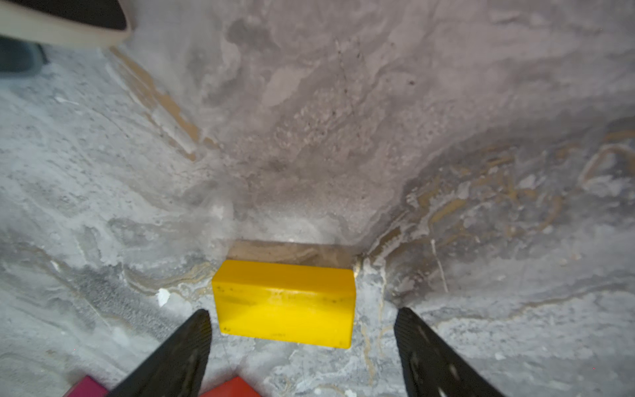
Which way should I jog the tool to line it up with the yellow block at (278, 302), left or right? Looks like left.
